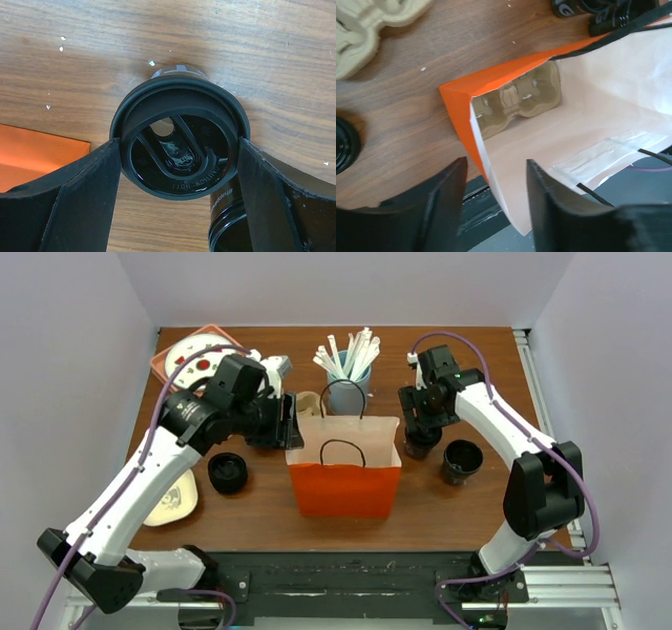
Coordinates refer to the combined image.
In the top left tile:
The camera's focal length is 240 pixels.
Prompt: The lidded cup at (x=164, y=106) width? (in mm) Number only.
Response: 84

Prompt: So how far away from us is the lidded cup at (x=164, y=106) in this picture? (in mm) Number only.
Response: 132

